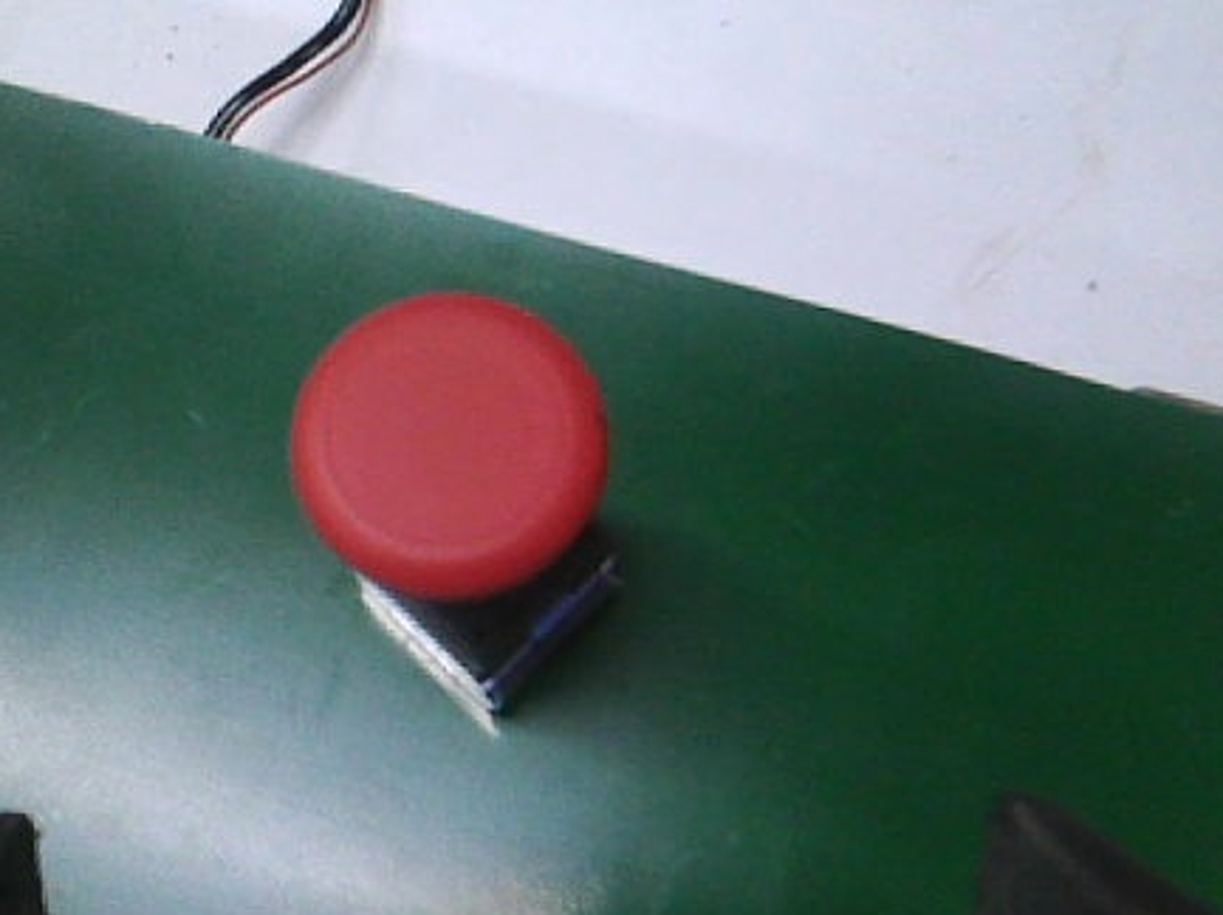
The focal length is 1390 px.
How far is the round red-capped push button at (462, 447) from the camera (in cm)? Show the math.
Physical size: about 3.7 cm
Edges: (292, 447), (605, 447)
Size in the image = 605 - 292 = 313 px
Depth = focal length * physical size / size in the image = 1390 * 3.7 / 313 = 16.4 cm
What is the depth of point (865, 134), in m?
0.335
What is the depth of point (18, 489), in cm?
24.0
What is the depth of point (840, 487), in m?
0.237
